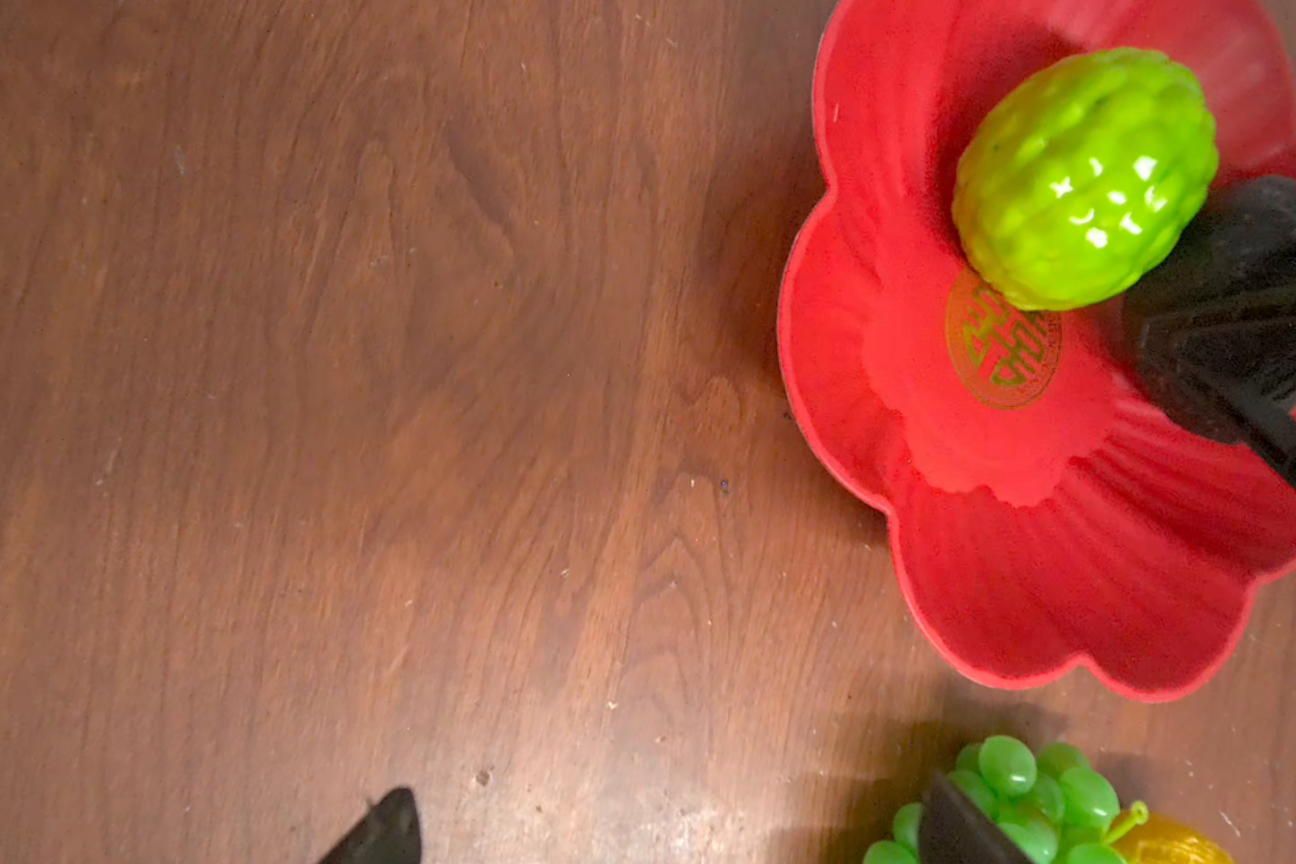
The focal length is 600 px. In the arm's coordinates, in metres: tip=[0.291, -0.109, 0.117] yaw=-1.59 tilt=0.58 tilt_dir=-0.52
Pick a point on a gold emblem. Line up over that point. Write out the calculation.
Gold emblem: pixel (1004, 349)
Spot straight below the gripper: (572, 644)
Gap right in the image ≈ 0.173 m
Gap up in the image ≈ 0.097 m
Image right, in the arm's axes = (cos(yaw), sin(yaw)) = (cos(-1.59), sin(-1.59)) = (-0.019, -1.000)
Image up, in the arm's axes = (-sin(yaw), cos(yaw)) = (1.000, -0.019)
Move = gap right * image right + gap up * image up = 0.173 * (-0.019, -1.000) + 0.097 * (1.000, -0.019) = (0.094, -0.175) m
New position = tip + move = (0.291, -0.109) + (0.094, -0.175) = (0.385, -0.284) m
Distance to move = sqrt(0.094^2 + (-0.175)^2) = 0.199 m
Lined up to begin with (within 0.02 m)? 0.199 >= 0.02, so no
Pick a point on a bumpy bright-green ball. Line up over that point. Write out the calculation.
Bumpy bright-green ball: pixel (1084, 182)
Spot straight below the gripper: (572, 644)
Gap right in the image ≈ 0.148 m
Gap up in the image ≈ 0.133 m
Image right, in the arm's axes = (cos(yaw), sin(yaw)) = (cos(-1.59), sin(-1.59)) = (-0.019, -1.000)
Image up, in the arm's axes = (-sin(yaw), cos(yaw)) = (1.000, -0.019)
Move = gap right * image right + gap up * image up = 0.148 * (-0.019, -1.000) + 0.133 * (1.000, -0.019) = (0.130, -0.151) m
New position = tip + move = (0.291, -0.109) + (0.130, -0.151) = (0.421, -0.260) m
Distance to move = sqrt(0.130^2 + (-0.151)^2) = 0.199 m
Lined up to begin with (within 0.02 m)? 0.199 >= 0.02, so no
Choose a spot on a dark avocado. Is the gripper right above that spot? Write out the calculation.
Dark avocado: pixel (1259, 237)
Spot straight below the gripper: (572, 644)
Gap right in the image ≈ 0.220 m
Gap up in the image ≈ 0.123 m
Image right, in the arm's axes = (cos(yaw), sin(yaw)) = (cos(-1.59), sin(-1.59)) = (-0.019, -1.000)
Image up, in the arm's axes = (-sin(yaw), cos(yaw)) = (1.000, -0.019)
Move = gap right * image right + gap up * image up = 0.220 * (-0.019, -1.000) + 0.123 * (1.000, -0.019) = (0.119, -0.222) m
New position = tip + move = (0.291, -0.109) + (0.119, -0.222) = (0.410, -0.331) m
Distance to move = sqrt(0.119^2 + (-0.222)^2) = 0.252 m
Lined up (within 0.02 m)? 0.252 >= 0.02, so no
